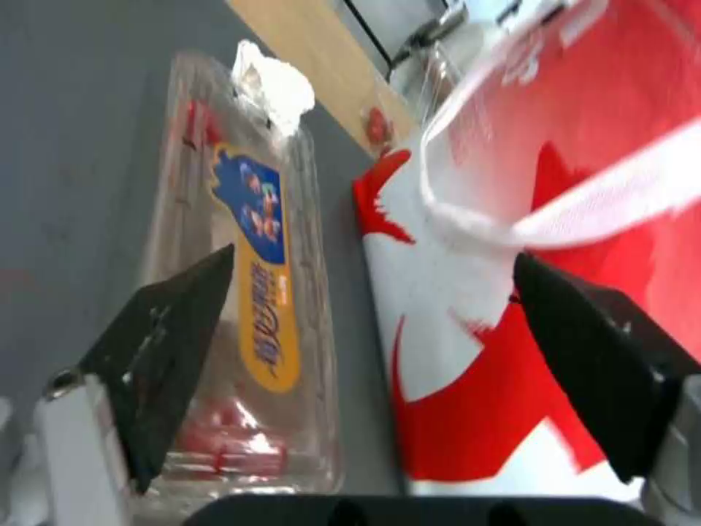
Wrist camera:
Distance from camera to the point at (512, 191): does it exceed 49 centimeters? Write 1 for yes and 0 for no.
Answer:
0
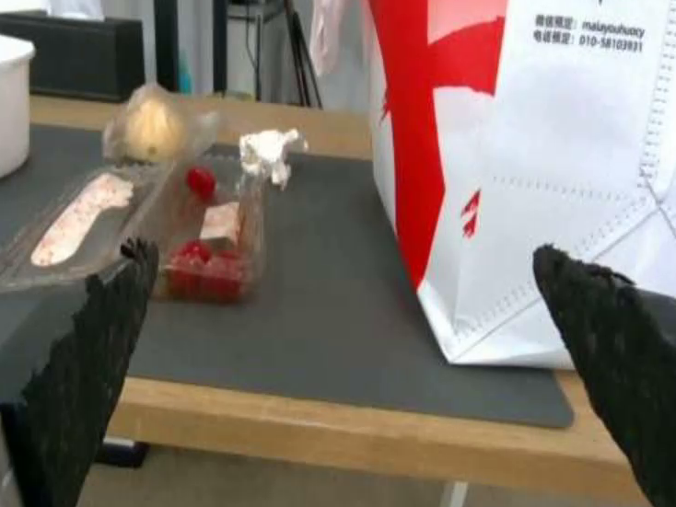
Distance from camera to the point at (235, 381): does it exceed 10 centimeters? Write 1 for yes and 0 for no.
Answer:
1
